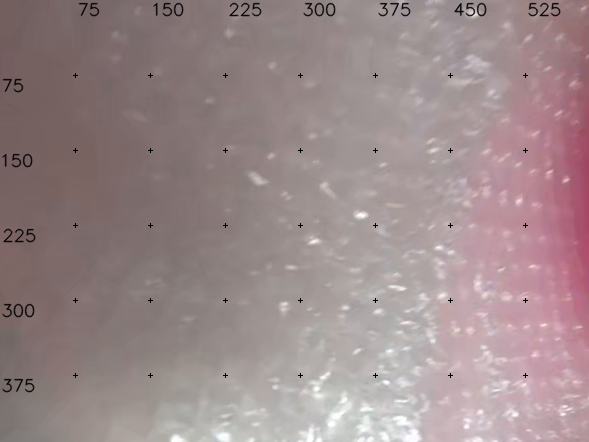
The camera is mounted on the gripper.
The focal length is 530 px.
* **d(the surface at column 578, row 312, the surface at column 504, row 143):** 7 cm
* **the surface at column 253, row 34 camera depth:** 13 cm
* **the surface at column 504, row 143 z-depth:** 16 cm
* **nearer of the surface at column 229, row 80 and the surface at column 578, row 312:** the surface at column 229, row 80
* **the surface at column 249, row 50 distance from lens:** 13 cm
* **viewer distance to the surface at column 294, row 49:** 13 cm
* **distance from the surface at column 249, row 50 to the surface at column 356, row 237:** 5 cm
